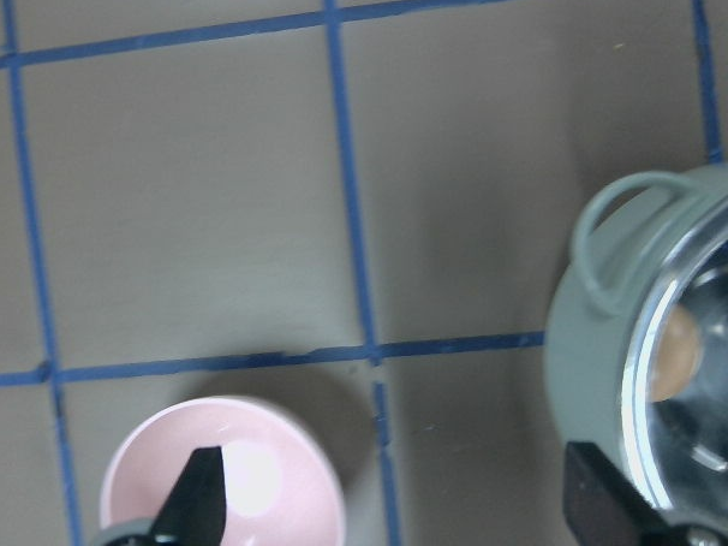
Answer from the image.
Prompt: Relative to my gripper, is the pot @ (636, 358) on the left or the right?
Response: right

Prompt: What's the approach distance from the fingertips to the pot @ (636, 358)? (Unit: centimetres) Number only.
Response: 11.4

